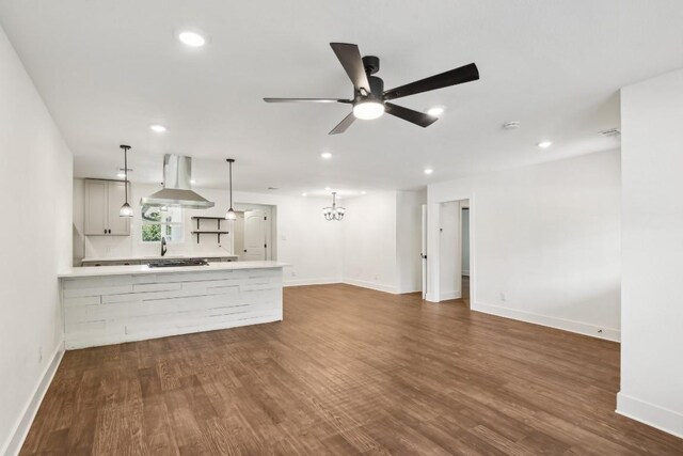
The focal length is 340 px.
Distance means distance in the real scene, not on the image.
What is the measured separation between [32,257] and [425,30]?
3.28 meters

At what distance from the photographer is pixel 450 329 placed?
4918 mm

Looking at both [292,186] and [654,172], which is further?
[292,186]

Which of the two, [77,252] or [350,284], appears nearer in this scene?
[77,252]

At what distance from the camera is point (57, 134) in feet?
11.7

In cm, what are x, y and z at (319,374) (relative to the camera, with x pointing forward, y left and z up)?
(331, 21, -143)

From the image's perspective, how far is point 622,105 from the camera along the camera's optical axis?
103 inches

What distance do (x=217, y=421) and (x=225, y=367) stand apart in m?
1.03

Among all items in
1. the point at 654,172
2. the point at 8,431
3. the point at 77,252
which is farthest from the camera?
the point at 77,252

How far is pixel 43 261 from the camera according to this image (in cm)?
305

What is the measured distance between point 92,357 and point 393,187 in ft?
19.5

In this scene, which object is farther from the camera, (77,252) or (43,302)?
(77,252)

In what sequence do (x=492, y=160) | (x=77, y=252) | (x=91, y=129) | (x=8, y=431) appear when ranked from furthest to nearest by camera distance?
(x=77, y=252) > (x=492, y=160) > (x=91, y=129) > (x=8, y=431)

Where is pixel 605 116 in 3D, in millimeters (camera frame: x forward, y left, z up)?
(3180, -2480, 1042)

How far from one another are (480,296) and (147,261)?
21.0 ft

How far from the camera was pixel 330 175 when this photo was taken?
20.3 feet

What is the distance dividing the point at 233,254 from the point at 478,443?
22.0ft

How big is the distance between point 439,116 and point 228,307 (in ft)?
12.8

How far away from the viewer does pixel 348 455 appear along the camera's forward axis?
2.08 metres

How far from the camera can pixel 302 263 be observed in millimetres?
9320

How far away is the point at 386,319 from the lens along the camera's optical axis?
18.1ft

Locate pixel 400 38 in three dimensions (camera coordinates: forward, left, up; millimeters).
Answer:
(1955, -342, 1091)

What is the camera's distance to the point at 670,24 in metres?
1.82
